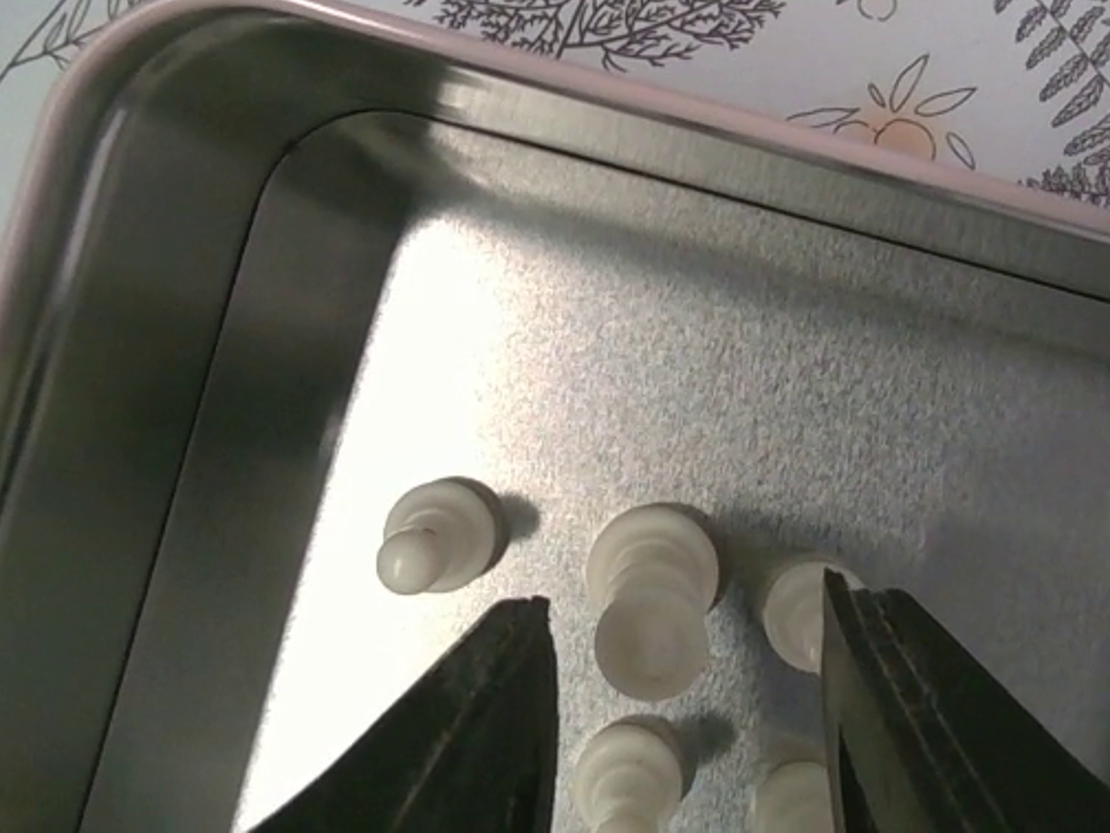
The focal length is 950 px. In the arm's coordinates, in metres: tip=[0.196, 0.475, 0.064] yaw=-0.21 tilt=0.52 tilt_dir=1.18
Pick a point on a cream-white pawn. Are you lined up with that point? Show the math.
Cream-white pawn: pixel (443, 529)
Spot straight below the gripper: (693, 593)
Gap right in the picture: about -0.033 m
Gap up in the picture: about 0.006 m
Picture right, in the arm's axes = (cos(yaw), sin(yaw)) = (cos(-0.21), sin(-0.21)) = (0.978, -0.208)
Picture up, in the arm's axes = (-sin(yaw), cos(yaw)) = (0.208, 0.978)
Move = gap right * picture right + gap up * picture up = -0.033 * (0.978, -0.208) + 0.006 * (0.208, 0.978) = (-0.031, 0.013) m
Target = tip + move = (0.196, 0.475) + (-0.031, 0.013) = (0.165, 0.488) m
Length of the move = sqrt((-0.031)^2 + 0.013^2) = 0.034 m
Lined up (within 0.02 m)? 0.034 >= 0.02, so no
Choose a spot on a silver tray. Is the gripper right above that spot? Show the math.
Silver tray: pixel (404, 258)
Spot straight below the gripper: (693, 593)
Gap right in the picture: about -0.041 m
Gap up in the picture: about 0.045 m
Picture right, in the arm's axes = (cos(yaw), sin(yaw)) = (cos(-0.21), sin(-0.21)) = (0.978, -0.208)
Picture up, in the arm's axes = (-sin(yaw), cos(yaw)) = (0.208, 0.978)
Move = gap right * picture right + gap up * picture up = -0.041 * (0.978, -0.208) + 0.045 * (0.208, 0.978) = (-0.031, 0.053) m
Target = tip + move = (0.196, 0.475) + (-0.031, 0.053) = (0.165, 0.528) m
Length of the move = sqrt((-0.031)^2 + 0.053^2) = 0.061 m
Lined up (within 0.02 m)? 0.061 >= 0.02, so no
